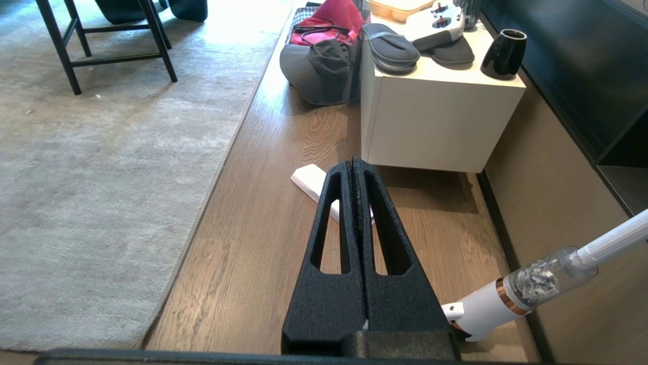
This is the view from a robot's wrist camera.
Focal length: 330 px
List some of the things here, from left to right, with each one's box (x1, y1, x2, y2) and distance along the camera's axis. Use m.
- gray rug: [0, 0, 289, 350], 1.021 m
- gray baseball cap: [279, 40, 353, 105], 1.303 m
- red bag: [291, 0, 363, 46], 1.526 m
- white cabinet: [360, 23, 525, 172], 0.879 m
- white game controller: [403, 0, 465, 51], 0.873 m
- white cordless vacuum cleaner: [442, 209, 648, 342], 0.598 m
- black mug: [480, 29, 527, 80], 0.810 m

